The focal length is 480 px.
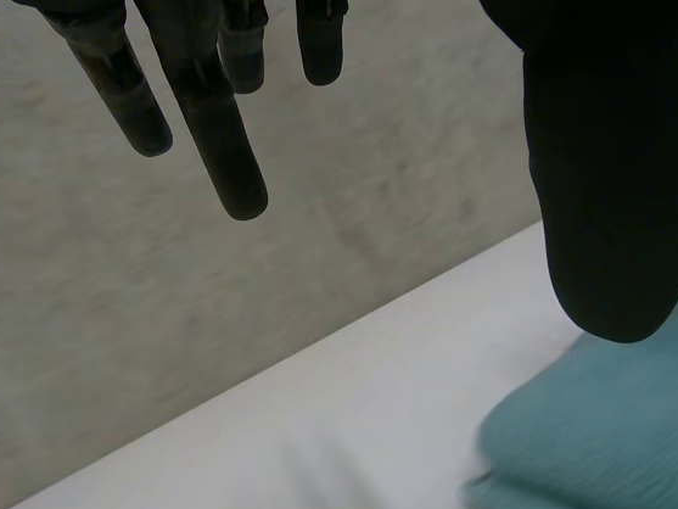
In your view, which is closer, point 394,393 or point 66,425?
point 394,393

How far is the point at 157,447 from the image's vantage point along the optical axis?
0.54 m

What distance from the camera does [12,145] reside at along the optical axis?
52.1 centimetres

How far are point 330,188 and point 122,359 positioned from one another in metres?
0.34

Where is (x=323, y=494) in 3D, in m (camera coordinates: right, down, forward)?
(-0.012, 0.187, 0.369)

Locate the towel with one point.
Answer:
[621, 447]

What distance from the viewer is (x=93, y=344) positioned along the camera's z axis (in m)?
0.56

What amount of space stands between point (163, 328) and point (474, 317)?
0.37 m

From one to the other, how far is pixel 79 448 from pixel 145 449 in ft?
0.29

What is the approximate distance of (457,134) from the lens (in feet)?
2.30

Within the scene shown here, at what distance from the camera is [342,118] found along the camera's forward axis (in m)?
0.64

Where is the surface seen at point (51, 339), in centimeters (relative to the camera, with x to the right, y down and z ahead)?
(-33.2, 9.8, 54.6)

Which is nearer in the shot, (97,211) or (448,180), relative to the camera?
(97,211)

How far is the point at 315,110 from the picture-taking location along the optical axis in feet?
2.07

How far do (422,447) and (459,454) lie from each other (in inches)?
1.27

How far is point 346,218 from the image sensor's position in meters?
0.65

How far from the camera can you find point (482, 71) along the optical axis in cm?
70.8

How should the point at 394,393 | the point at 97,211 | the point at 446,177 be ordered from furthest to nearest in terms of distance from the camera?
the point at 446,177
the point at 97,211
the point at 394,393
